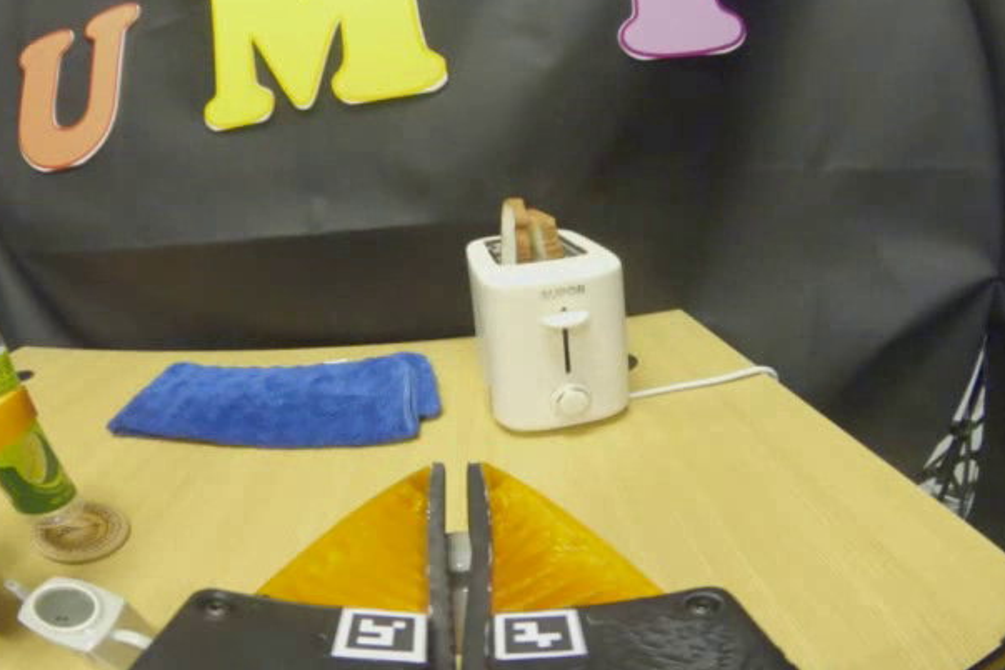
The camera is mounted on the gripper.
Question: Viewing this photo upside down, on which side of the white toaster does the bottle at (37, 479) appear: right or left?
Answer: right

Question: Moving the bottle at (37, 479) and the white toaster only sideways so that one eclipses the other as seen from the camera, which does the eclipsing, the bottle at (37, 479) or the white toaster?
Answer: the bottle

Question: Suppose the white toaster leans over sideways onto the bottle at (37, 479). Which side of the white toaster should be propped, right or left, camera's view?
Answer: left

Question: Assuming they are the same real size, which would fill more of this camera's frame, the bottle at (37, 479) or the white toaster?
Answer: the bottle

Question: Suppose the image is mirrored top-to-bottom; is the bottle at (37, 479) then positioned higher in it than the white toaster?
Answer: yes

